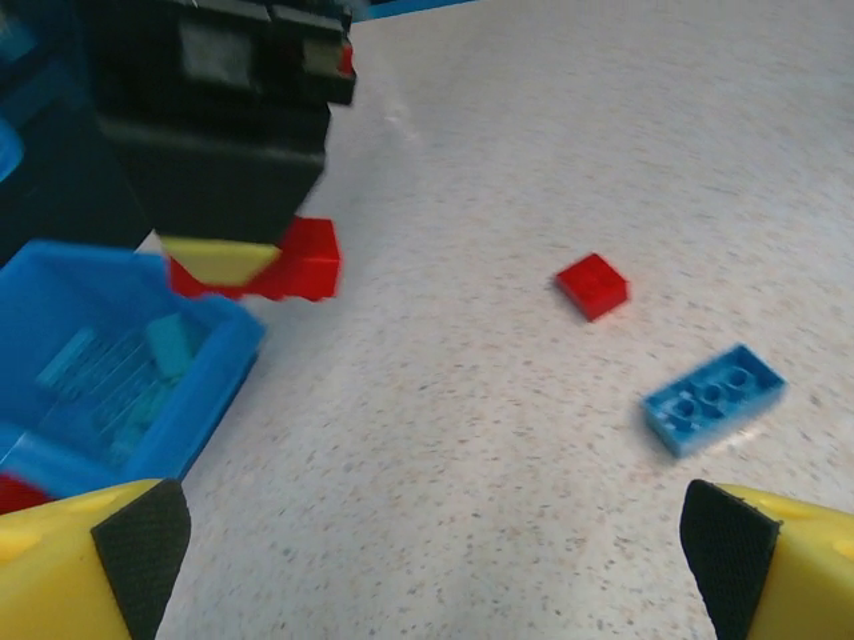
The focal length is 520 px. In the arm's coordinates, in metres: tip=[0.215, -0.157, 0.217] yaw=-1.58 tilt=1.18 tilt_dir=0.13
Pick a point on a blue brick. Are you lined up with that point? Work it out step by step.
Blue brick: pixel (707, 403)
Going straight down, the gripper lands: below the picture
Error right in the picture: about 0.086 m
Error up in the picture: about 0.105 m
Picture right, in the arm's axes = (cos(yaw), sin(yaw)) = (cos(-1.58), sin(-1.58)) = (-0.009, -1.000)
Picture up, in the arm's axes = (-sin(yaw), cos(yaw)) = (1.000, -0.009)
Move = error right * picture right + error up * picture up = 0.086 * (-0.009, -1.000) + 0.105 * (1.000, -0.009) = (0.104, -0.087) m
Target = tip + move = (0.215, -0.157) + (0.104, -0.087) = (0.319, -0.244) m
Distance to move = sqrt(0.104^2 + (-0.087)^2) = 0.136 m
Lined up (within 0.02 m)? 0.136 >= 0.02, so no
